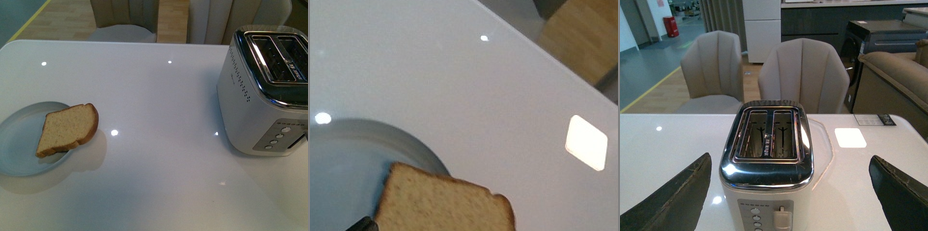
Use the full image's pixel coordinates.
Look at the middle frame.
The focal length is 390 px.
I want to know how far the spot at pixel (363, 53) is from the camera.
about 0.50m

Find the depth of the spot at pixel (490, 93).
about 0.57m

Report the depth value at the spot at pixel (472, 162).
about 0.48m

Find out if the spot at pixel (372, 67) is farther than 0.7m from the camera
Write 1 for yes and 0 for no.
0

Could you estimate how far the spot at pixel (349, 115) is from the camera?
about 0.44m

